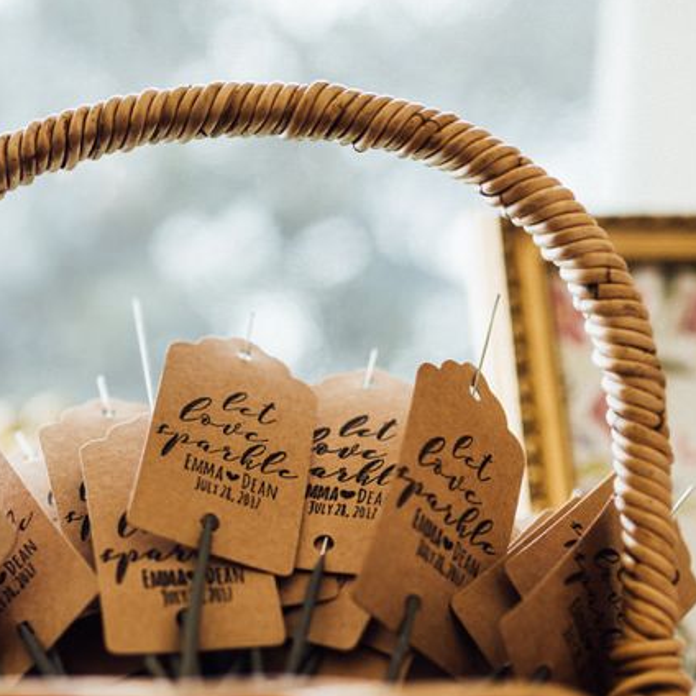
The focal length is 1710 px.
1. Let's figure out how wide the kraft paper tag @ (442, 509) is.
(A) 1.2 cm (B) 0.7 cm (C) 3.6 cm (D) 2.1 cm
C
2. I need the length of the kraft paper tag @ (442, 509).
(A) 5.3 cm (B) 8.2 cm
B
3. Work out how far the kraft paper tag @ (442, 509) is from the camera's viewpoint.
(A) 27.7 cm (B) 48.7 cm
B
